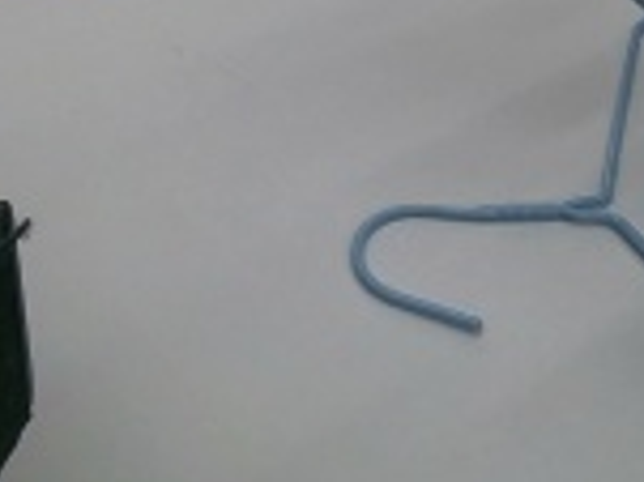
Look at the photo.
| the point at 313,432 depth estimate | 27.9 cm |
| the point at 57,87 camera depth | 39.5 cm |
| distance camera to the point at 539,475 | 27.1 cm |
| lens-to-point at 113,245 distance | 33.1 cm |
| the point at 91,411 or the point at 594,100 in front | The point at 91,411 |
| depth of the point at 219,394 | 28.8 cm |
